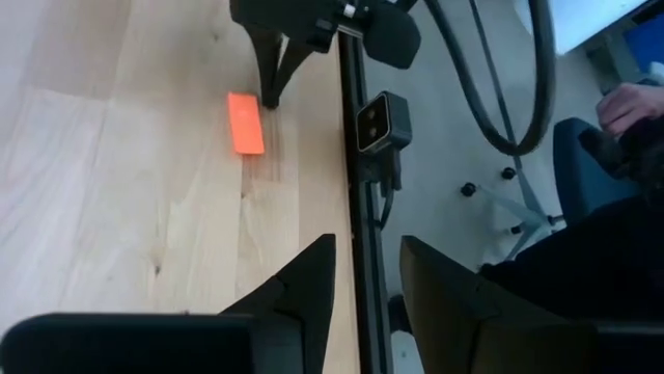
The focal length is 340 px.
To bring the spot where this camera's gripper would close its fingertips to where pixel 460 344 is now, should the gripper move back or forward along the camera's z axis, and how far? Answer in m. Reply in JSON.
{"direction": "back", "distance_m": 0.045}

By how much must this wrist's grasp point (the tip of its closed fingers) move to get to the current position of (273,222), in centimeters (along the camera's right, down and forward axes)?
(-5.8, 0.6, 14.9)

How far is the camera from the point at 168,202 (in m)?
0.228

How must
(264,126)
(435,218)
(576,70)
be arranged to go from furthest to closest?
(576,70) > (435,218) > (264,126)

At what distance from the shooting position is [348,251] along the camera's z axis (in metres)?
0.283

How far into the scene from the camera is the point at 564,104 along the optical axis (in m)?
2.565

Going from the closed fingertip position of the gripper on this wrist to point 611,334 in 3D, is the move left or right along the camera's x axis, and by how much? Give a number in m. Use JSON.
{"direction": "right", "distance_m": 0.018}

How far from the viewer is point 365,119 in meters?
0.305

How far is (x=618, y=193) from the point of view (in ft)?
4.202

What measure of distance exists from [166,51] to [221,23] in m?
0.062

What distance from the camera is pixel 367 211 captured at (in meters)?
0.305

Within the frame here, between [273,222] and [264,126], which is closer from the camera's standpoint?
[273,222]

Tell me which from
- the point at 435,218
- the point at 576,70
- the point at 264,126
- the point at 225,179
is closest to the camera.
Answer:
the point at 225,179

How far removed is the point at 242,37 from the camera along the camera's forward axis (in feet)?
1.003

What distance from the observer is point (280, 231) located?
26.0 cm

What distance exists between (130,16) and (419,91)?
1.715 m

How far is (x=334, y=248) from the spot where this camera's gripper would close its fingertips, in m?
0.015

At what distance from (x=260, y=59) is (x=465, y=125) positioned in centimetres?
185.4

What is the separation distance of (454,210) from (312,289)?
1653 millimetres

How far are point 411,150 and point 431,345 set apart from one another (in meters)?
1.594

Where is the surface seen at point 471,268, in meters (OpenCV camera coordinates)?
(0.624, 0.356, 1.532)

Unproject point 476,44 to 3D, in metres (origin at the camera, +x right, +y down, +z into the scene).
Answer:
(0.986, -1.018, 2.323)

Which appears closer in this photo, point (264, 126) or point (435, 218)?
point (264, 126)

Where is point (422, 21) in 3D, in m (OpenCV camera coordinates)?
(0.548, -1.058, 2.090)

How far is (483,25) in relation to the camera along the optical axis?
8.108 feet

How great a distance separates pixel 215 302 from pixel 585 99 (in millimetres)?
3481

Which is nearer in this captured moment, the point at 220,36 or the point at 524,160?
the point at 220,36
